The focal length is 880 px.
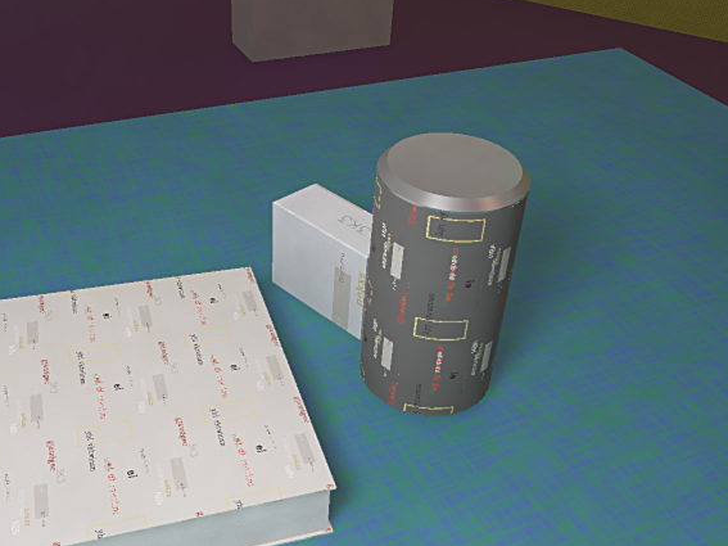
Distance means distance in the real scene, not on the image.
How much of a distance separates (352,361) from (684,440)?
16.7cm

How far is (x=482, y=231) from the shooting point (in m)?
0.357

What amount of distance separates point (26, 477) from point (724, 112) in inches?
24.80

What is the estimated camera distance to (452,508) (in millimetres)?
377

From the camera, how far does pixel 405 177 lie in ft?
1.186

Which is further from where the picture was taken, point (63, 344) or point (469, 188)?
point (63, 344)

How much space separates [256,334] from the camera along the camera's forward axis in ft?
1.376

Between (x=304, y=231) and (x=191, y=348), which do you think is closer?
(x=191, y=348)

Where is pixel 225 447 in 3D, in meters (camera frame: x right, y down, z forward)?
(-0.057, 0.072, 0.360)

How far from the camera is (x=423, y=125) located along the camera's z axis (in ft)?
2.237

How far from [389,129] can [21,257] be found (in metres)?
0.292

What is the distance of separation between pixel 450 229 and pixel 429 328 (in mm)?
52

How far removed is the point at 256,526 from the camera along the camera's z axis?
34.7 cm

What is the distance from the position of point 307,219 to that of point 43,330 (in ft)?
0.462

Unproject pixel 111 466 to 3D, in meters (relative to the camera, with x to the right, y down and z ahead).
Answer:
(-0.100, 0.077, 0.347)

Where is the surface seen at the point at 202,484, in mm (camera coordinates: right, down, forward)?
(-63, 83, 343)

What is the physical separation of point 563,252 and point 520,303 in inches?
2.59

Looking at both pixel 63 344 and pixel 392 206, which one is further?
pixel 63 344

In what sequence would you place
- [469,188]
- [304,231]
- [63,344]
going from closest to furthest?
[469,188] < [63,344] < [304,231]

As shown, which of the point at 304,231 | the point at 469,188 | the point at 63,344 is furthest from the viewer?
the point at 304,231

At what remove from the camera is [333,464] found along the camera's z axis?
0.393 metres

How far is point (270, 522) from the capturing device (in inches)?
13.71

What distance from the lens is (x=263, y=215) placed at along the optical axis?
0.560m
